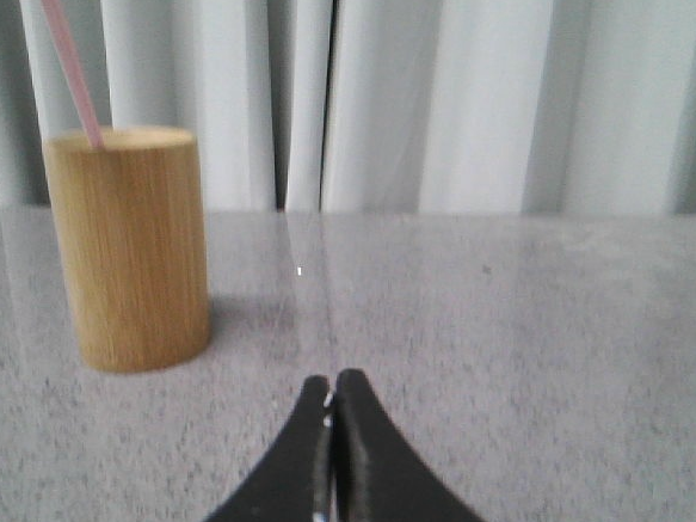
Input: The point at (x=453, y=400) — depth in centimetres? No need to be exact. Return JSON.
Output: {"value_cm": 32}
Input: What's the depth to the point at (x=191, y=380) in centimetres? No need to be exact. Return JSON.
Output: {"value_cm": 33}
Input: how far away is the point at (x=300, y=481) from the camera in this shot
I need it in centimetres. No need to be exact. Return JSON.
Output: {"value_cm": 8}
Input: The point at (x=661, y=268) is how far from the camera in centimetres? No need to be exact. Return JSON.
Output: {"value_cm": 53}
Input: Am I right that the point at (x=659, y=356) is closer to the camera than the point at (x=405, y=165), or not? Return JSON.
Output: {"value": true}
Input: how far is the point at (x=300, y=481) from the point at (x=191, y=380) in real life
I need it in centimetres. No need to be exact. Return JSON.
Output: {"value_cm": 27}
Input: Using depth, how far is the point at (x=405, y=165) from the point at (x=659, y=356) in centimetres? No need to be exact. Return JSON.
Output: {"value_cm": 40}
